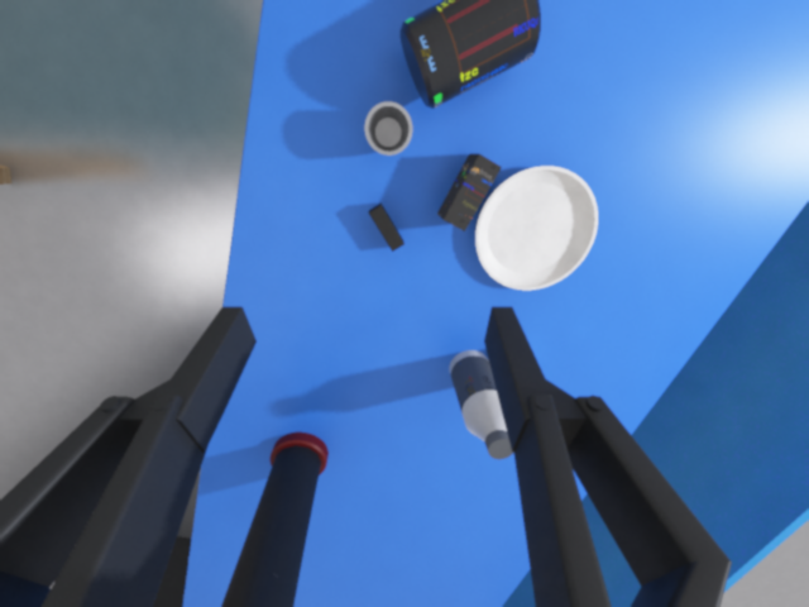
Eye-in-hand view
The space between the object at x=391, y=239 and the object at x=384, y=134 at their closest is 0.053 m.
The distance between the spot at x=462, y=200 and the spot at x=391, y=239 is 0.093 m.
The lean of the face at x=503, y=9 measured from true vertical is 86 deg.
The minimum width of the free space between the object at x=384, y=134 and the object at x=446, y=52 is 0.022 m.
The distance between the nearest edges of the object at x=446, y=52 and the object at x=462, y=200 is 0.057 m.
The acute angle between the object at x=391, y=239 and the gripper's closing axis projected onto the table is 60 deg.
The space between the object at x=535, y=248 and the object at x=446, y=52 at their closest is 0.100 m.
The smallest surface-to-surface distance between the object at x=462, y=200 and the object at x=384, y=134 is 0.069 m.
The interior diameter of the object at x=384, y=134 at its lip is 0.040 m.
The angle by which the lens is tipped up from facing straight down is 24 deg.
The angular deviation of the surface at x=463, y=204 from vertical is 90 deg.
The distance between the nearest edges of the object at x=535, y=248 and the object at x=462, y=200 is 0.014 m.
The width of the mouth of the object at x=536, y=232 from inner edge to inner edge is 0.144 m.
